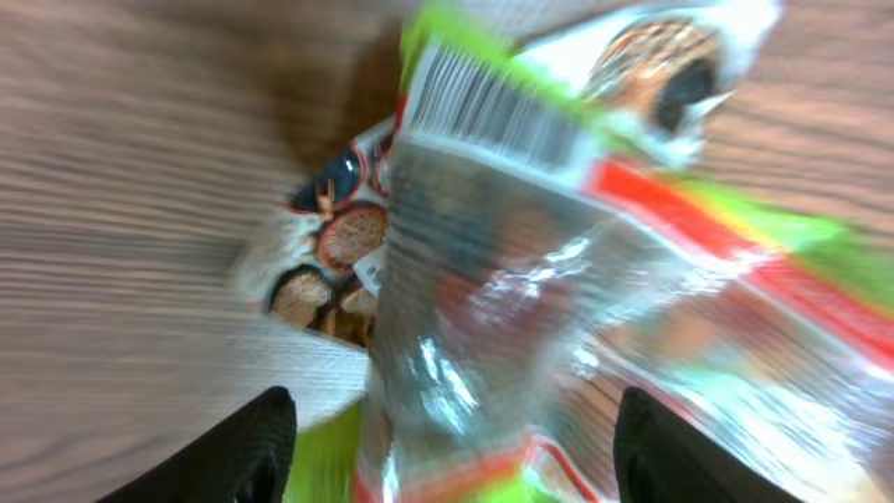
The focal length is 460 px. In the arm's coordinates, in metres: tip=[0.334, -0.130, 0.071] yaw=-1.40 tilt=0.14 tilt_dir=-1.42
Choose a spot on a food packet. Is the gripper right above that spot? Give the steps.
Food packet: at (741, 313)
Spot straight below the gripper: (417, 262)
Offset right in the picture ≈ 0.149 m
Offset up in the picture ≈ -0.044 m
Picture right, in the arm's axes = (cos(yaw), sin(yaw)) = (cos(-1.40), sin(-1.40)) = (0.170, -0.985)
Picture up, in the arm's axes = (-sin(yaw), cos(yaw)) = (0.985, 0.170)
Move = offset right × picture right + offset up × picture up = 0.149 × (0.170, -0.985) + (-0.044) × (0.985, 0.170) = (-0.018, -0.154) m
Target = tip + move = (0.334, -0.130) + (-0.018, -0.154) = (0.316, -0.284) m
Distance to move = √((-0.018)² + (-0.154)²) = 0.155 m
Lined up (within 0.02 m)? 0.155 ≥ 0.02, so no
